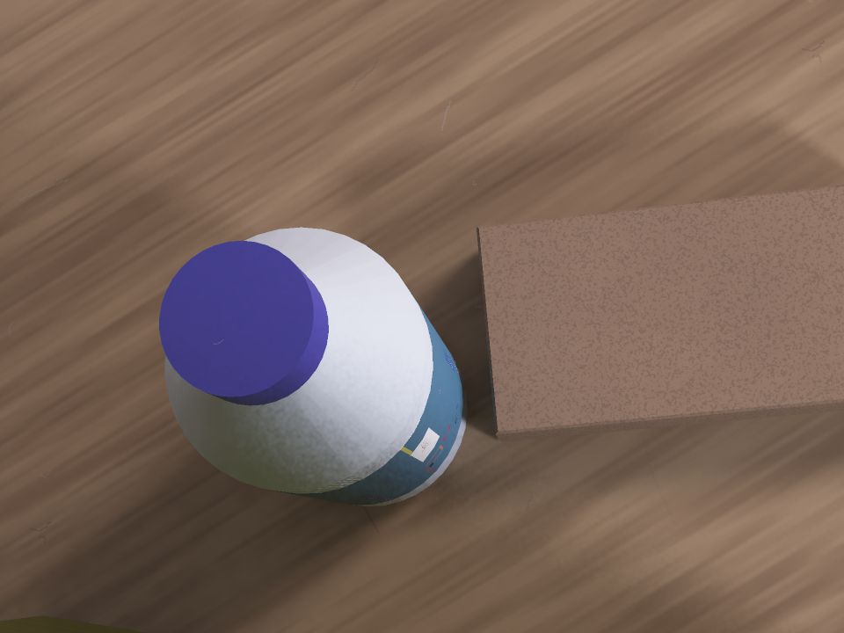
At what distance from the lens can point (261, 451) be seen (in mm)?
235

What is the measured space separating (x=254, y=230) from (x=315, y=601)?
120mm

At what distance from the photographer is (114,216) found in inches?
14.63

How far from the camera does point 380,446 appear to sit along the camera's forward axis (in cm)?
24.2

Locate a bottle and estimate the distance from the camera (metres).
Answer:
(310,369), 0.215 metres

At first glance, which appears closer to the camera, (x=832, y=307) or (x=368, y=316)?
(x=368, y=316)

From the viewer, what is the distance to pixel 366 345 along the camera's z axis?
232mm

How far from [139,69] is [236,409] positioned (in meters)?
0.196

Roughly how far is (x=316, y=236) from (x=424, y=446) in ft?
0.211

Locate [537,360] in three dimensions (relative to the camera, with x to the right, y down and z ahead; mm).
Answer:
(33, 12, 318)

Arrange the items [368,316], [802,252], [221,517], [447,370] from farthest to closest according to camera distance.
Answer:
[221,517]
[802,252]
[447,370]
[368,316]

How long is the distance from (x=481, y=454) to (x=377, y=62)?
0.135 metres

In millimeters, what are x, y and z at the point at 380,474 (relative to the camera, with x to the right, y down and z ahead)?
(-10, 38, 265)

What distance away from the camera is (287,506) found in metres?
0.344

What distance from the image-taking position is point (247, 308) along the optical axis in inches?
8.22

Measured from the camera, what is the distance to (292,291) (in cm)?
20.8

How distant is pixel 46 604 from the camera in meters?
0.348

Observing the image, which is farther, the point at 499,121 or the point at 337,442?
the point at 499,121
